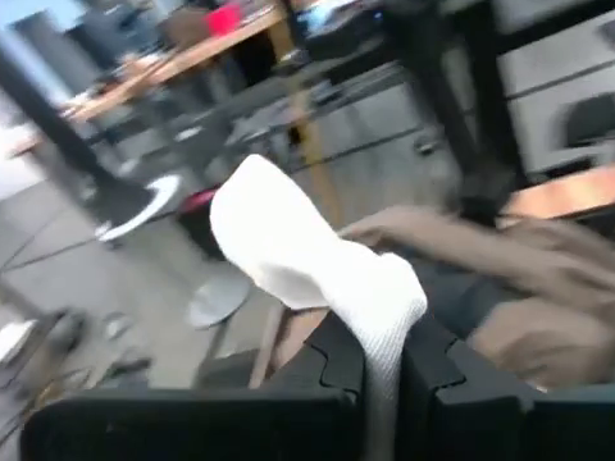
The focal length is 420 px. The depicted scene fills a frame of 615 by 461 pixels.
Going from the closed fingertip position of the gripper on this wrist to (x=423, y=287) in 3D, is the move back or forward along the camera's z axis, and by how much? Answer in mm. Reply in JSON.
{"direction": "forward", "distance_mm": 360}

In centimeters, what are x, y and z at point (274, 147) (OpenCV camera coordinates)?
(-21.6, -56.0, 284.1)

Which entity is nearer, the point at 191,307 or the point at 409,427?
the point at 409,427

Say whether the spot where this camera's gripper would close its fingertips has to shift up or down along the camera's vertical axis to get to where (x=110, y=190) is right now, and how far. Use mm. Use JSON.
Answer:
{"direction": "up", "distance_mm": 190}

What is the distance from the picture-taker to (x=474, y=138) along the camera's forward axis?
50.1cm

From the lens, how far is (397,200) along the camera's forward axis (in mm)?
2146

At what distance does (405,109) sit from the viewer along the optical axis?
2832 mm

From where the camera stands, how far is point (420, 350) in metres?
0.071

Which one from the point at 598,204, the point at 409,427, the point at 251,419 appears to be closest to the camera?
the point at 251,419

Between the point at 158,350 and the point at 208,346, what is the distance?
345 mm

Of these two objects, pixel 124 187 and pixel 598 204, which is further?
pixel 124 187

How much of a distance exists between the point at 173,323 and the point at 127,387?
39.1 centimetres

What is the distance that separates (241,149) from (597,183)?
233.3 cm

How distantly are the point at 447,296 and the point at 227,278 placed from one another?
2085mm

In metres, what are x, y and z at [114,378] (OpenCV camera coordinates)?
(-0.997, 0.769, 2.205)

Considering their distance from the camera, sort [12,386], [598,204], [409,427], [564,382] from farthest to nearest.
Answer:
[12,386] → [598,204] → [564,382] → [409,427]

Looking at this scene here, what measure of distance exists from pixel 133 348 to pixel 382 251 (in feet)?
7.053

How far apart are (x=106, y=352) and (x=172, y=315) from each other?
43.1cm

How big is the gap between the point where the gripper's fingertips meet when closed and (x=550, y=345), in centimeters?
38.2

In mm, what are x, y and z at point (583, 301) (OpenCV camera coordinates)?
(296, 76, 422)

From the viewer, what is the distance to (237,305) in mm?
2180

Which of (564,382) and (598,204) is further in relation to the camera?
(598,204)

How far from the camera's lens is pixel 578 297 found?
0.423 meters

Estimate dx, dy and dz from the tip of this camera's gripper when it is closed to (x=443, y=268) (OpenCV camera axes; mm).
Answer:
(148, 26, 382)

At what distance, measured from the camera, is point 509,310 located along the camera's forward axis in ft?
1.392

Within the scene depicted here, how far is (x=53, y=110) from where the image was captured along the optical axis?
160.0 cm

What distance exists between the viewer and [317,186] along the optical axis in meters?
2.648
